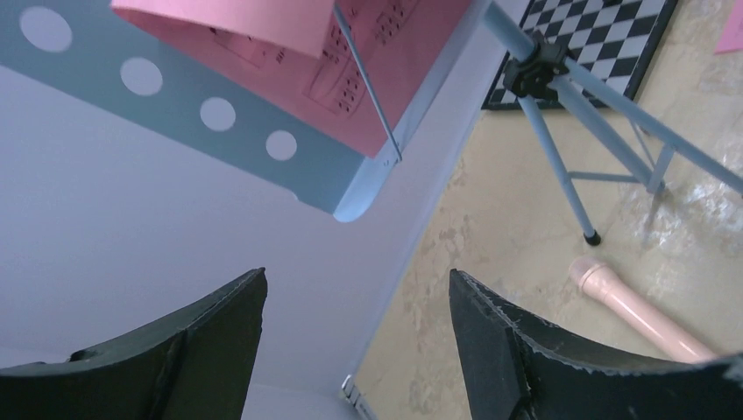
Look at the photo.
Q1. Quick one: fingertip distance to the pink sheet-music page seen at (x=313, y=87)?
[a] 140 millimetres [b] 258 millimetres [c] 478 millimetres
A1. [a] 140 millimetres

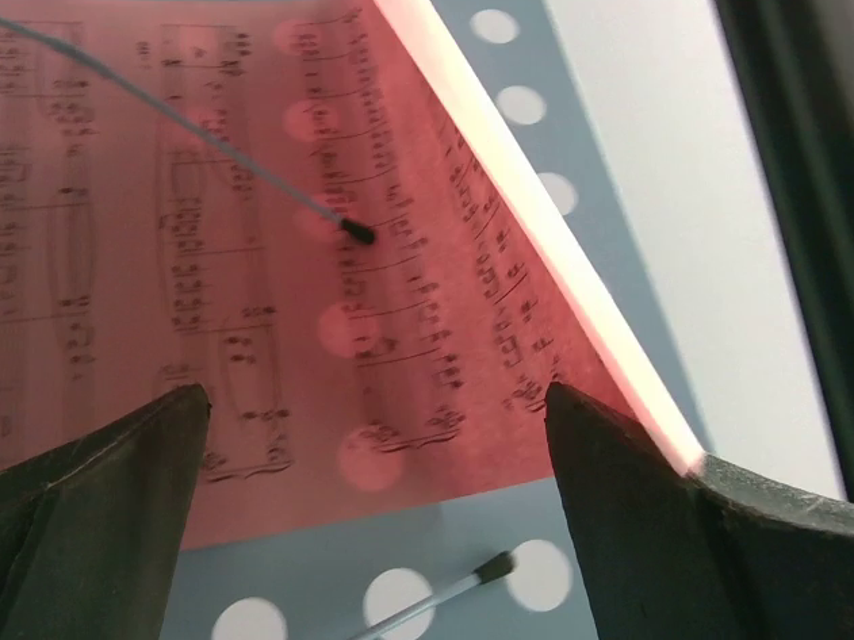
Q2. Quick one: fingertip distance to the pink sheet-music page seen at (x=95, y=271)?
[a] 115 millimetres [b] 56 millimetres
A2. [a] 115 millimetres

